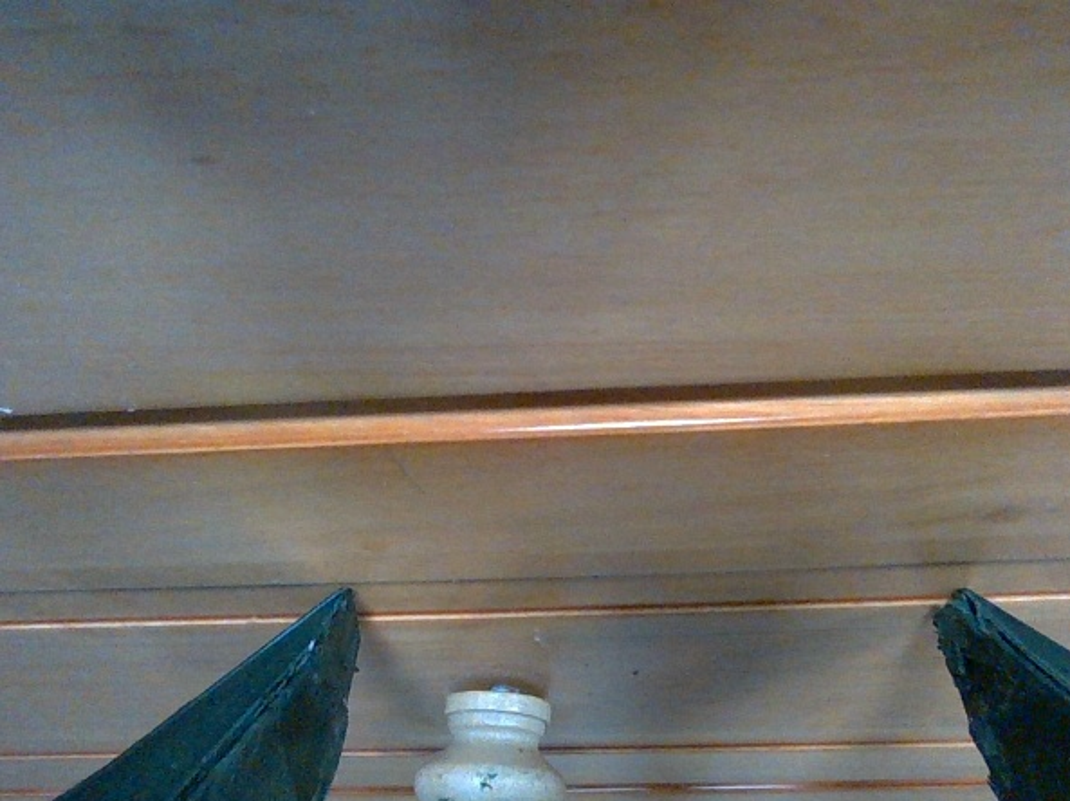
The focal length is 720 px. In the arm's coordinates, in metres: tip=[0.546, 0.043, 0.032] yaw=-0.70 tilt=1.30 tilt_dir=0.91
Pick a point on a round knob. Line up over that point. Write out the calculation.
Round knob: pixel (489, 767)
Going straight down, the gripper lands at: (634, 603)
Error right in the picture ~ -0.025 m
Error up in the picture ~ -0.013 m
Picture right, in the arm's axes = (cos(yaw), sin(yaw)) = (cos(-0.70), sin(-0.70)) = (0.765, -0.644)
Picture up, in the arm's axes = (-sin(yaw), cos(yaw)) = (0.644, 0.765)
Move = error right * picture right + error up * picture up = -0.025 * (0.765, -0.644) + (-0.013) * (0.644, 0.765) = (-0.027, 0.006) m
Target = tip + move = (0.546, 0.043) + (-0.027, 0.006) = (0.519, 0.049) m
Distance to move = sqrt((-0.027)**2 + 0.006**2) = 0.028 m
Already lined up (within 0.02 m)? 0.028 >= 0.02, so no
